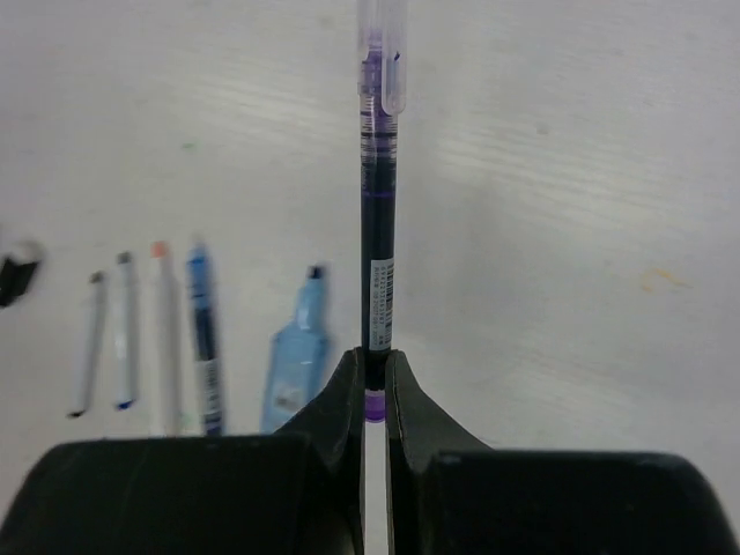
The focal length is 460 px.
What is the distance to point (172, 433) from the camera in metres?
0.249

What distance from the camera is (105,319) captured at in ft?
0.795

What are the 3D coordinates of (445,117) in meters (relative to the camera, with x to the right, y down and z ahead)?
(0.028, -0.072, 0.194)

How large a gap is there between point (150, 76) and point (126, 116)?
23 millimetres

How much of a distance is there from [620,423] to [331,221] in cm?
16.3

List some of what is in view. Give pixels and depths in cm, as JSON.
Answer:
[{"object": "purple pen", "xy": [376, 266], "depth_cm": 12.8}]

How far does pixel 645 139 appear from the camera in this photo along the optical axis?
183 millimetres

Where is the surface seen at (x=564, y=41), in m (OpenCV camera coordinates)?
(0.074, -0.098, 0.181)

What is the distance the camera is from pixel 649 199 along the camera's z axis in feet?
0.613

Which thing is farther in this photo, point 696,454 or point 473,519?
point 696,454

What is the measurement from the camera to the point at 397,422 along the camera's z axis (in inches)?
3.44

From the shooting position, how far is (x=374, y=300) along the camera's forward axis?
0.429 feet

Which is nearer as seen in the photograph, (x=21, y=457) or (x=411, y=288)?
(x=411, y=288)

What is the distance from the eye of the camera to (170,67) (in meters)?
0.210

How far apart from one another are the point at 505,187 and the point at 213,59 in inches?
5.69

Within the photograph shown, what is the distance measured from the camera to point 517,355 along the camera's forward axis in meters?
0.209

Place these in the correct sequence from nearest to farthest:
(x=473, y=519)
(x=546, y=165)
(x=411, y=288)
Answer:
1. (x=473, y=519)
2. (x=546, y=165)
3. (x=411, y=288)

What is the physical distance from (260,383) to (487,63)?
0.184 meters
